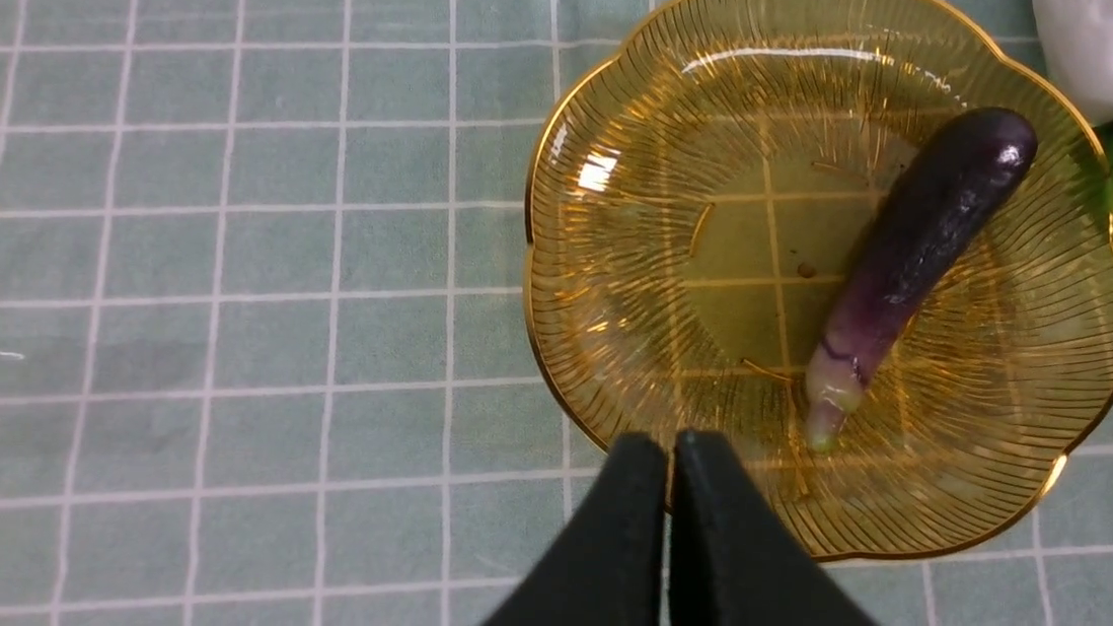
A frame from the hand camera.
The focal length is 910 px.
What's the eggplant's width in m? 0.034
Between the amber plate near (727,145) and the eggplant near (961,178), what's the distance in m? 0.104
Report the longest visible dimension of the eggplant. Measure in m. 0.147
